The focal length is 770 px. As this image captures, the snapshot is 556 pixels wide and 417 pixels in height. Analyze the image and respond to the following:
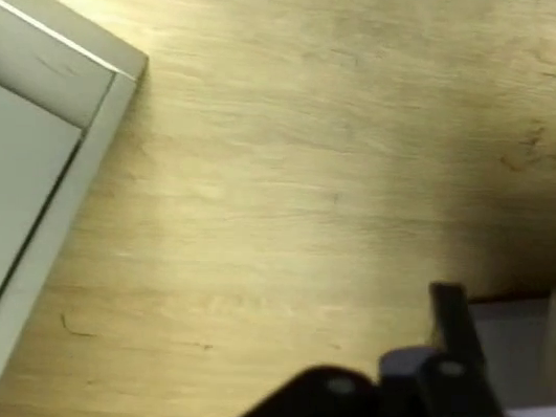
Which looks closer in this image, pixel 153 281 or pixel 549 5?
pixel 549 5

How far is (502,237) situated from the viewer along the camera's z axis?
51.8 cm

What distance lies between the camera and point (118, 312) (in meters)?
0.593

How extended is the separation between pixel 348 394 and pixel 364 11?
33.7 cm

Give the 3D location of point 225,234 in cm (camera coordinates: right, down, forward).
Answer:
(-3.5, 1.8, 53.2)

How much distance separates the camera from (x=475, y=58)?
433 millimetres

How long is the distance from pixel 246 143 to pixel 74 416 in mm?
334

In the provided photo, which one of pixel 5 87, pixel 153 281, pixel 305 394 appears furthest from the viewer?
pixel 153 281

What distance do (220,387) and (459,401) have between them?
556mm

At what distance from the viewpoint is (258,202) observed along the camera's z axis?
1.679 ft

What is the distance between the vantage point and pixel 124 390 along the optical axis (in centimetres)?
65.8

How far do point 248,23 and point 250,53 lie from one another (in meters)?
0.017

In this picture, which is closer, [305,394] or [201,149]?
[305,394]

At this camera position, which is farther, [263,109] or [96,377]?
[96,377]

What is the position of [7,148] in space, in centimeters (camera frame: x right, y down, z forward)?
(-12.2, -2.7, 36.8)

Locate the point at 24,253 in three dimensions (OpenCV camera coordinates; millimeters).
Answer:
(-109, 20, 347)

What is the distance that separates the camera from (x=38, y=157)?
1.229 ft

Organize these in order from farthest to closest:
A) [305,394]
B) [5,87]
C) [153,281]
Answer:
[153,281] > [5,87] > [305,394]

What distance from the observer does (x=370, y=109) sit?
0.461m

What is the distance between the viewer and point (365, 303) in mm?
570

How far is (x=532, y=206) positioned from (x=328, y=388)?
1.366 feet

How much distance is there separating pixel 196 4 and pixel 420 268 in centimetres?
23.9

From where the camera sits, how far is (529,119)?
45.6cm
